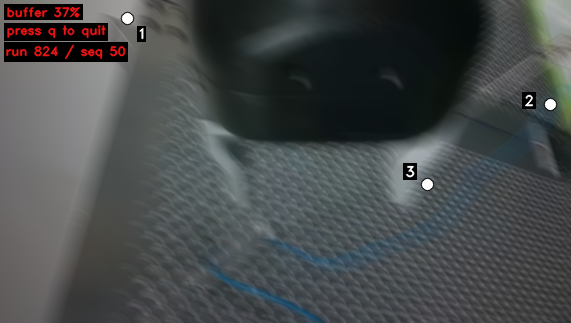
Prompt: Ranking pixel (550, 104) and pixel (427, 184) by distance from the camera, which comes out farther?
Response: Pixel (550, 104) is further.

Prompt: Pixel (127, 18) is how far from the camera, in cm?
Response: 48.7 centimetres from the camera.

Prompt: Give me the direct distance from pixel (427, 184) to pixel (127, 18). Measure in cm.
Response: roughly 43.9 centimetres

